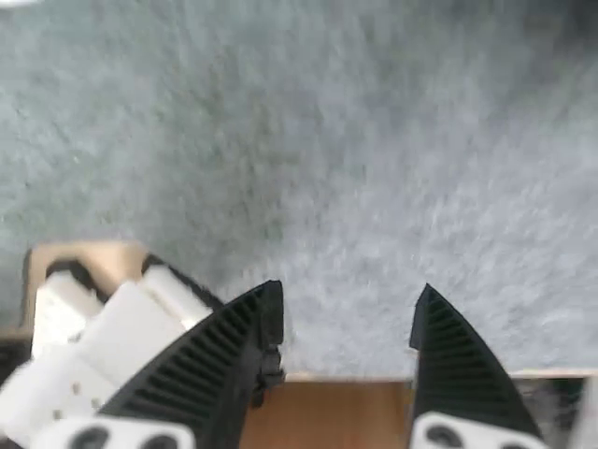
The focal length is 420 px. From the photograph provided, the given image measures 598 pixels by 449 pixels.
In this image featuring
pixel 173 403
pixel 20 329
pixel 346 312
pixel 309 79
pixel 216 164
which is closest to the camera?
pixel 173 403

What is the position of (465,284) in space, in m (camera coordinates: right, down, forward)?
(0.075, 0.028, 0.199)

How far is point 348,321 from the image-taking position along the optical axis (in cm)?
21.7

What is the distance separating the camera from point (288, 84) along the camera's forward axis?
0.16 metres

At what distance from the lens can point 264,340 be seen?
119 millimetres

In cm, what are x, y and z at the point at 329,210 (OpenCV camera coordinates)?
(1.0, -0.6, 18.9)

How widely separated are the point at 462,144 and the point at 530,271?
0.231 ft

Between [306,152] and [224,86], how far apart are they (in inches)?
1.65

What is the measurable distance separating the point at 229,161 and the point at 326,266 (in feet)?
0.22

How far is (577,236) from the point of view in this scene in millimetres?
181

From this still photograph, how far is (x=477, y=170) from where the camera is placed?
0.17 meters

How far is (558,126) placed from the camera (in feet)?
0.53

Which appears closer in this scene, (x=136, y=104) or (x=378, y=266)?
(x=136, y=104)

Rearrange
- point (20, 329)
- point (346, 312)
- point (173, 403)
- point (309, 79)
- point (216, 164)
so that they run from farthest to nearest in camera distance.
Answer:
point (20, 329) > point (346, 312) > point (216, 164) > point (309, 79) > point (173, 403)

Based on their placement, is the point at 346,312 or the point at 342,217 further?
the point at 346,312

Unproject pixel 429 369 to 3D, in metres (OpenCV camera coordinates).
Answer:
(0.026, 0.031, 0.092)

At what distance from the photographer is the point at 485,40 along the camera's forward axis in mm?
149

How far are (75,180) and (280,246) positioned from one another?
10.1cm

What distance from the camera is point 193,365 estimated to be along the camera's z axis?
0.09 m

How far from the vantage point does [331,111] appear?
0.550 ft

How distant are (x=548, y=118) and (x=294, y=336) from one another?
0.507ft

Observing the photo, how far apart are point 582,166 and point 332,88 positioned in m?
0.10
